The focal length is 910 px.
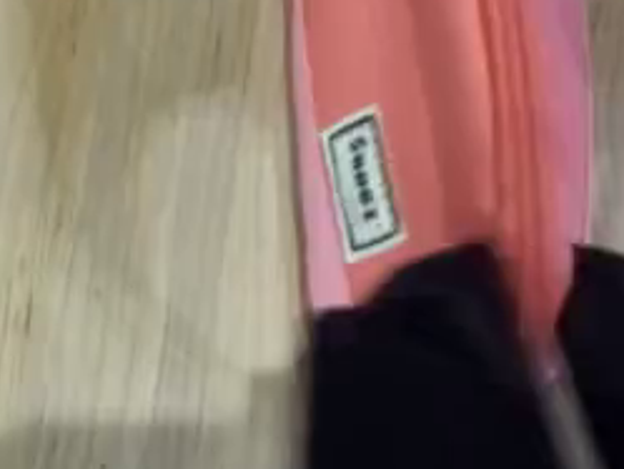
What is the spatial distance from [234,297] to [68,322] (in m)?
0.049

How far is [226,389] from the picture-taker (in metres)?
0.268

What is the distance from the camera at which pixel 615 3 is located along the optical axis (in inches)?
12.28

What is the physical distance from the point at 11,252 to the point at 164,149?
5.6cm

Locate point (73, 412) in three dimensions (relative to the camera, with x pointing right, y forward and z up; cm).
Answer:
(-6.8, 26.4, -5.1)

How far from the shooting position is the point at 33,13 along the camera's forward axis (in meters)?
0.298

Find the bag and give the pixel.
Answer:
(427,41)

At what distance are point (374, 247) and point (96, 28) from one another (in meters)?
0.137

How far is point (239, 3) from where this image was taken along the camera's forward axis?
0.995 ft

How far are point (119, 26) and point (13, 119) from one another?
0.046m

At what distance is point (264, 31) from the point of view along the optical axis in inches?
11.87

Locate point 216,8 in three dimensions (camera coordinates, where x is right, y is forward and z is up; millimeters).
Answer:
(-32, 303, 75)

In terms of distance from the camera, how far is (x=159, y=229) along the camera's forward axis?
280mm

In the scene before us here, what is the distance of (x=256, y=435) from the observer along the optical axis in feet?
0.869

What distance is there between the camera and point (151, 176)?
0.285 m
